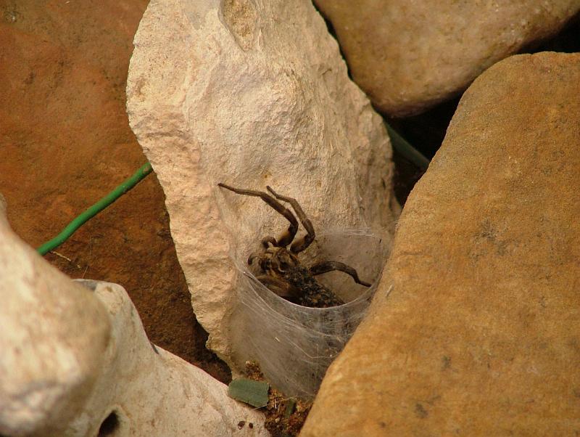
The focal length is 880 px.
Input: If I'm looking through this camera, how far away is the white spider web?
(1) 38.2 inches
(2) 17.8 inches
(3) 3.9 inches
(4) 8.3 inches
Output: (4) 8.3 inches
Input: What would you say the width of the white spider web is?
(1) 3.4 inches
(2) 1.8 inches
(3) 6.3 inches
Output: (2) 1.8 inches
